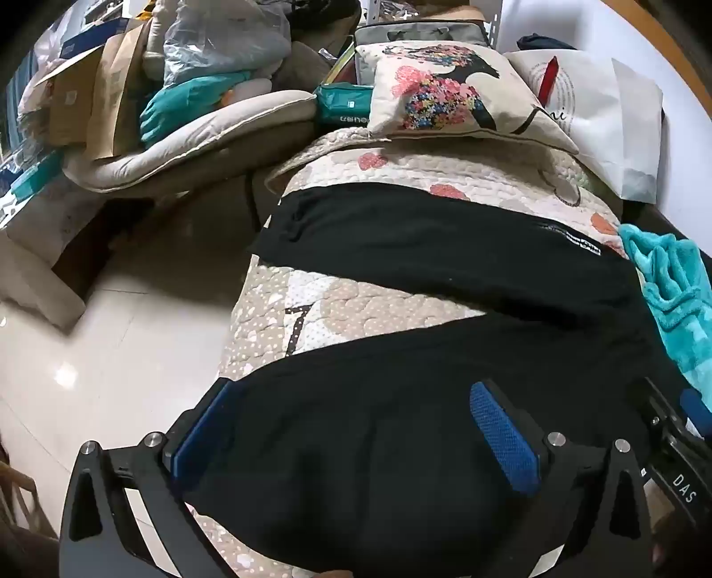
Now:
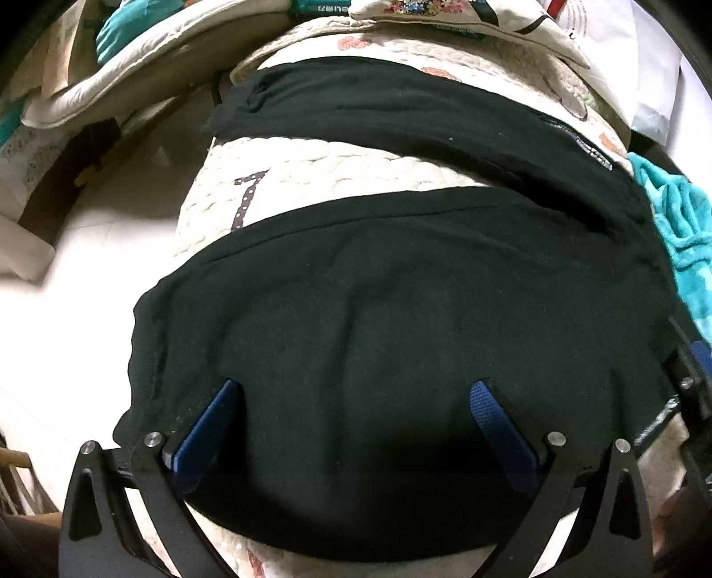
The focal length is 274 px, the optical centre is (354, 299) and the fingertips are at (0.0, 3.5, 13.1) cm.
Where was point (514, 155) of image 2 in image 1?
[500, 285]
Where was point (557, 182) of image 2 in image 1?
[536, 298]
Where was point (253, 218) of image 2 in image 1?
[304, 347]
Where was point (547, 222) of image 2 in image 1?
[525, 336]
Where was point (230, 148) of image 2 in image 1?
[276, 274]
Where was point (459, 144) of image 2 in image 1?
[456, 283]
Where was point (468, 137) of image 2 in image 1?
[465, 274]
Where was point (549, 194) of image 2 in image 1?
[530, 310]
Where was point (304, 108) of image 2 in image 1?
[336, 245]
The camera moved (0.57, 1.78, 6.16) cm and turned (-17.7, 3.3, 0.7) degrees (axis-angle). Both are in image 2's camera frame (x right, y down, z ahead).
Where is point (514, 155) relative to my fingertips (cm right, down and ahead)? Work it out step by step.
In image 1: (500, 285)
Lens distortion: too large to triangulate
Depth: about 14.1 cm
Right of the camera: about 10.6 cm
Down from the camera: about -9.6 cm
From the fingertips = (right, down, depth) - fingertips = (10.6, -9.6, 14.1) - (0.0, 3.5, 13.1) = (10.6, -13.1, 1.0) cm
Between the fingers? no
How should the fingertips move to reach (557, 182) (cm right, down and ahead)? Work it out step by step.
In image 1: (536, 298)
Lens distortion: too large to triangulate
Depth: about 14.1 cm
Right of the camera: about 14.4 cm
Down from the camera: about -8.3 cm
From the fingertips = (right, down, depth) - fingertips = (14.4, -8.3, 14.1) - (0.0, 3.5, 13.1) = (14.4, -11.8, 1.0) cm
Between the fingers? no
